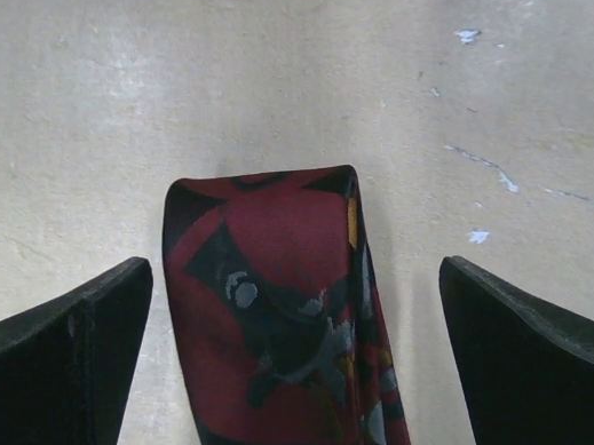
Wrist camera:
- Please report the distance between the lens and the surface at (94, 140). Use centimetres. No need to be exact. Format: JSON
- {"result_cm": 18}
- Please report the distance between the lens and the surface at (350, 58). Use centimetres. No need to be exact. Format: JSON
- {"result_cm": 17}
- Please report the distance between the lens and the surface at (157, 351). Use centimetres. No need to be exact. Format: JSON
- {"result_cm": 18}
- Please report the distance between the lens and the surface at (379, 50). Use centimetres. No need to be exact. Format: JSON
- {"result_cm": 17}
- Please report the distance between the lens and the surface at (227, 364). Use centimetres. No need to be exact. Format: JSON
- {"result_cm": 13}
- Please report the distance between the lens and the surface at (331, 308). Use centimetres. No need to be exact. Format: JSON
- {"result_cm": 12}
